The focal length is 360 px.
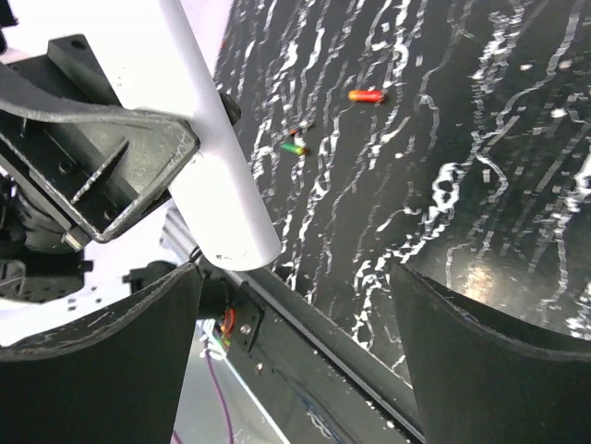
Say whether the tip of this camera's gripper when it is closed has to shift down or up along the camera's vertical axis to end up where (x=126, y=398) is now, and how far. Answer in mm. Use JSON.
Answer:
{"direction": "down", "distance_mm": 22}

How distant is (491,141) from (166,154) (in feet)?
0.87

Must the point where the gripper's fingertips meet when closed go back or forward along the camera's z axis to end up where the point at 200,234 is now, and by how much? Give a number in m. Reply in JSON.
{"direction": "forward", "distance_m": 0.032}

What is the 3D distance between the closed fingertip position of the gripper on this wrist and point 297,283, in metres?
0.32

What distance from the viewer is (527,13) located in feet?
0.94

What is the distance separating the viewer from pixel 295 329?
0.46 m

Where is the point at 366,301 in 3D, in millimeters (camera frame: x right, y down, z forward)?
(70, 78, 377)

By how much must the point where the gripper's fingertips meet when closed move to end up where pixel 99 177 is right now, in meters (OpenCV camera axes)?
(-0.091, -0.042, 0.017)

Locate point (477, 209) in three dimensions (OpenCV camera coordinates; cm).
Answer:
(15.0, -1.4, 30.2)

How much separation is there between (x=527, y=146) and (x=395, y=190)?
12.0 cm

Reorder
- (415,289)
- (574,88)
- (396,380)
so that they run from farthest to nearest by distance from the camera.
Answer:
(396,380), (574,88), (415,289)

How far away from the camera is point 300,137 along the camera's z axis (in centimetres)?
48.3

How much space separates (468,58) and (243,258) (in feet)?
0.92

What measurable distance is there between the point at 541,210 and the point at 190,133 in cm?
25.8

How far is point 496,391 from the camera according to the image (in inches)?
2.76

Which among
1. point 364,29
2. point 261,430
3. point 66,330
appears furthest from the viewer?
point 261,430

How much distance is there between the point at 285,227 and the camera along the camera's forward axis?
48.7 centimetres

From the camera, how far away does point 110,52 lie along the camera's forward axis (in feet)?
0.46

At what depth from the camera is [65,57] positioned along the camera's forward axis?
189 millimetres

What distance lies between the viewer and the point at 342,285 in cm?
40.5

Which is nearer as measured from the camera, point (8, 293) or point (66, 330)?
point (66, 330)

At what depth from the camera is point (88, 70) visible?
0.19 metres

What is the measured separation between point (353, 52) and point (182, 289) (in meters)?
0.39

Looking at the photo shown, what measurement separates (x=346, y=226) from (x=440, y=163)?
123mm

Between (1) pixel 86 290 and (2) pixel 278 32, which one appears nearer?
(1) pixel 86 290

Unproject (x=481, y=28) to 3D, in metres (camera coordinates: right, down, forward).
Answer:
(0.161, -0.174, 0.315)

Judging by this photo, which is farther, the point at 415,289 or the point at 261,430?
the point at 261,430
